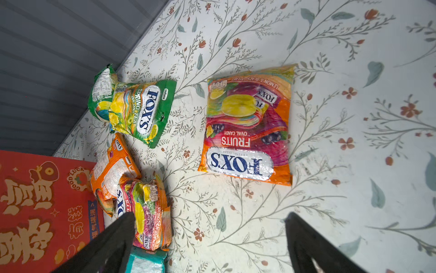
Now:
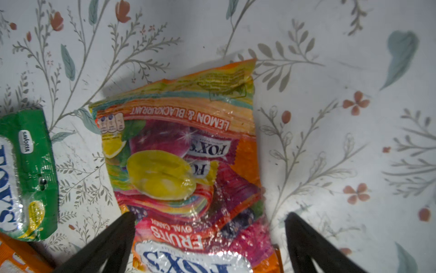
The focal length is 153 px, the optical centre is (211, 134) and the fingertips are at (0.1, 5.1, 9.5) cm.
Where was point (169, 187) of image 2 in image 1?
[242, 110]
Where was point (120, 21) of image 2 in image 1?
[234, 46]
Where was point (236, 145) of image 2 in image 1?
[279, 101]
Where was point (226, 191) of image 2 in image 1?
[269, 119]
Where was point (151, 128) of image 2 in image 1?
[240, 85]
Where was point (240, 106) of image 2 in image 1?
[285, 80]
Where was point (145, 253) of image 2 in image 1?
[213, 154]
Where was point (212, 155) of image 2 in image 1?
[266, 100]
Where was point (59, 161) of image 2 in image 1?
[173, 109]
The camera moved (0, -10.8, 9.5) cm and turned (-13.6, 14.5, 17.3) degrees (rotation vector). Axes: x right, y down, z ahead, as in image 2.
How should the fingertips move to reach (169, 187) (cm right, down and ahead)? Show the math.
Match in image 1: (242, 110)
Lens distortion: small
Corrected for the turn = (242, 110) rotated by (13.6, -14.5, -17.3) degrees = (189, 69)
Parallax in y = 69 - 187 = -118 px
Pixels from centre = 69 - 134 = -65 px
Depth = (focal length * move down - pixels from centre * move ahead) / parallax = (153 * (-10.8) - (-65) * 9.5) / (-118) = (-1652.4 - (-617.5)) / (-118) = -1034.9 / (-118) = 8.8 cm
Right of the camera ≈ -2.4 cm
Down from the camera ≈ 2.8 cm
Offset = (right, down, depth) - fingertips = (-2.4, 2.8, 8.8) - (0.1, 5.1, 9.5) = (-2.5, -2.3, -0.7) cm
Would closing now pinch that exact spot? no
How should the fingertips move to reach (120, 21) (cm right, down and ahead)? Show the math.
Match in image 1: (234, 46)
Lens distortion: small, but non-square pixels can throw off triangulation
Estimated depth ≈ 12.2 cm
Right of the camera ≈ -7.2 cm
Down from the camera ≈ -8.3 cm
Offset = (right, down, depth) - fingertips = (-7.2, -8.3, 12.2) - (0.1, 5.1, 9.5) = (-7.3, -13.4, 2.7) cm
Would closing now pinch that exact spot? no
